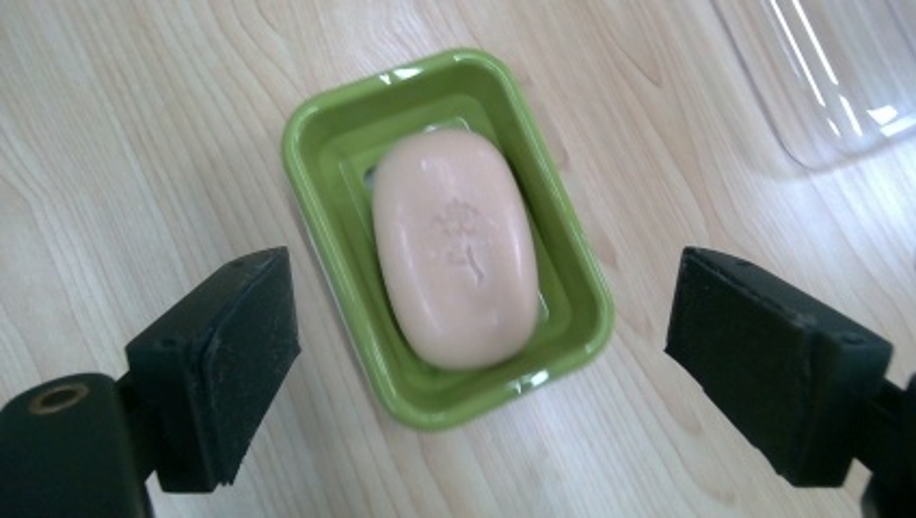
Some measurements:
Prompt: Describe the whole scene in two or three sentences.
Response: A pale pink bar of soap rests in a green rectangular dish on a light wood-grain surface. Two black gripper fingers reach in from the left and right, one on each side of the dish. Part of a clear plastic object is visible in the top right corner.

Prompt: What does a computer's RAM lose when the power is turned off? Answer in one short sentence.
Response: Ordinary RAM loses the data it was holding when the power is turned off.

Prompt: Find the true width of the soap at pixel (456, 247). [metres] Number only.
Response: 0.06

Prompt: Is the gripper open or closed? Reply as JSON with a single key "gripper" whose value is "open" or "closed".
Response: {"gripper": "open"}

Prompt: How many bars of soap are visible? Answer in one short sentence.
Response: There is one bar of soap visible.

Prompt: How long is the soap at pixel (456, 247), as best you can tell? [metres] Number only.
Response: 0.09

